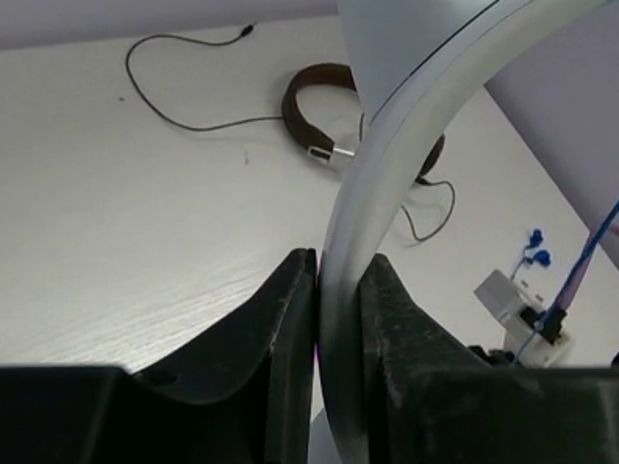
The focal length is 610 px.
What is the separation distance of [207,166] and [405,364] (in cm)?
60.0

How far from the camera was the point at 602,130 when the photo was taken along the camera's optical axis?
0.822m

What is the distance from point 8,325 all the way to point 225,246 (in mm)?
202

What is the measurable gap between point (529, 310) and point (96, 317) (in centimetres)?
35.9

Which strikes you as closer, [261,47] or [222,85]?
[222,85]

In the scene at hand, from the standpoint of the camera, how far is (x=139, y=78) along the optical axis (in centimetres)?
68.2

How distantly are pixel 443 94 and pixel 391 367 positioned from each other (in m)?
0.062

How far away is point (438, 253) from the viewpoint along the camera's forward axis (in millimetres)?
729

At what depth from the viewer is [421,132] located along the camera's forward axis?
0.120m

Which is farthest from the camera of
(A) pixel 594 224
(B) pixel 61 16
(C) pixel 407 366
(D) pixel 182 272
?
(A) pixel 594 224

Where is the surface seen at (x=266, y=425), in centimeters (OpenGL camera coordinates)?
(-0.5, -2.4, -7.7)

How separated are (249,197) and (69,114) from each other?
0.197 metres

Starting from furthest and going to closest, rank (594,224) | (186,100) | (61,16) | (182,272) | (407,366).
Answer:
(594,224) > (186,100) > (61,16) > (182,272) > (407,366)

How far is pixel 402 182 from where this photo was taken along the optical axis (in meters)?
0.123

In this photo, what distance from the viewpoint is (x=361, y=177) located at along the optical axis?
0.402 feet

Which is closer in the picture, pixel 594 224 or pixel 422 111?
pixel 422 111

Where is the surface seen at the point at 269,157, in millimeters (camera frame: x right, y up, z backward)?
(-44, 86, -701)

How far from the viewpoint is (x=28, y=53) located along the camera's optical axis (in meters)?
0.641

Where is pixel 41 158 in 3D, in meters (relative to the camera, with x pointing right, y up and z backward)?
(-0.250, 0.070, -0.591)

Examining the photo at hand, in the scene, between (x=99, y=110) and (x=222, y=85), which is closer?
(x=99, y=110)

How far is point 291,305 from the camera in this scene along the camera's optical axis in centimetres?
10.7

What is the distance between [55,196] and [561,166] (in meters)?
0.693

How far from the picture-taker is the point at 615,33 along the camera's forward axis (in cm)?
76.5
